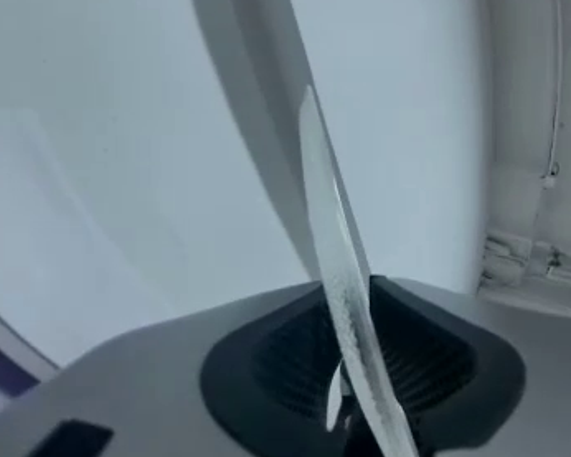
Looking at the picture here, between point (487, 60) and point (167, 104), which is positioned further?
point (487, 60)

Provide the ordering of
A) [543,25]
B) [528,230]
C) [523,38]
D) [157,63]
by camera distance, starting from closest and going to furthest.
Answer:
[157,63] < [543,25] < [523,38] < [528,230]

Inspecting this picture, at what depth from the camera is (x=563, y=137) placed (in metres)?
1.09

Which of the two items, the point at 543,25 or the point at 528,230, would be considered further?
the point at 528,230

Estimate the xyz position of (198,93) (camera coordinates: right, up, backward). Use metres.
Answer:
(-0.222, 0.307, -0.542)

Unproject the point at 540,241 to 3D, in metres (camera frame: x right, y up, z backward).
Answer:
(2.365, -0.305, -1.660)

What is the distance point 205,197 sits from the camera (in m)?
0.66

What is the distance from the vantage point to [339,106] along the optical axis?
1.855ft

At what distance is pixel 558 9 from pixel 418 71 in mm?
1237

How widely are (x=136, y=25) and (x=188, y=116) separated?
0.781ft

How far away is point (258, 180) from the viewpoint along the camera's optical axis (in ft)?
2.35

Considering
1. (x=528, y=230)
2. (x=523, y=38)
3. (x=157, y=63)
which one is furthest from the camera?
(x=528, y=230)

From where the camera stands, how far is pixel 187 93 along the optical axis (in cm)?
52.9

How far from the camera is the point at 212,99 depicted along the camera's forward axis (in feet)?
1.85

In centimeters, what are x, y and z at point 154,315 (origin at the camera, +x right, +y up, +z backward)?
(-35.9, -24.7, -69.3)

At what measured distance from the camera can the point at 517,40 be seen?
33.33 inches

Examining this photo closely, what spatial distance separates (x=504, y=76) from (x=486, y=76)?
9.71 inches

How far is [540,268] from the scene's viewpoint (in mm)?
1773

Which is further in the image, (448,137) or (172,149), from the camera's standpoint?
(448,137)

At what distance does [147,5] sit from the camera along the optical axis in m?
0.40

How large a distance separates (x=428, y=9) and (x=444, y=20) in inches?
6.40

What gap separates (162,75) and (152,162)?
0.650 feet

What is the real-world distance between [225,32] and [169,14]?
0.14 m
